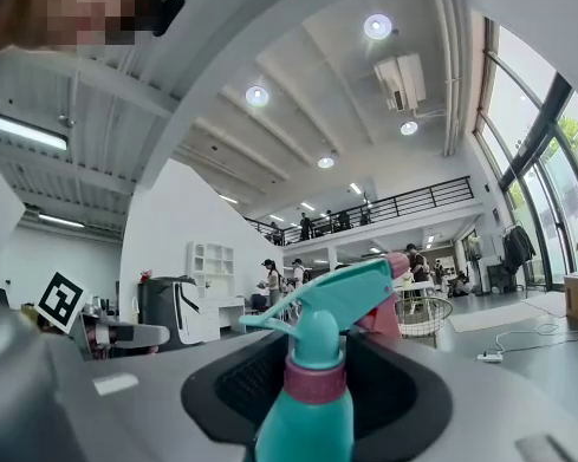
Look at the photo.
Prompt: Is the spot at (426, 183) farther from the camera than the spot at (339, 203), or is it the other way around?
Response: spot at (339, 203)

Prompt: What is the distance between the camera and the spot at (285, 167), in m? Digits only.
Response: 7.59

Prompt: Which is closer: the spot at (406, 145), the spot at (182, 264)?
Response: spot at (182, 264)

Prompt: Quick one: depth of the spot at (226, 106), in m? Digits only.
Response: 4.82

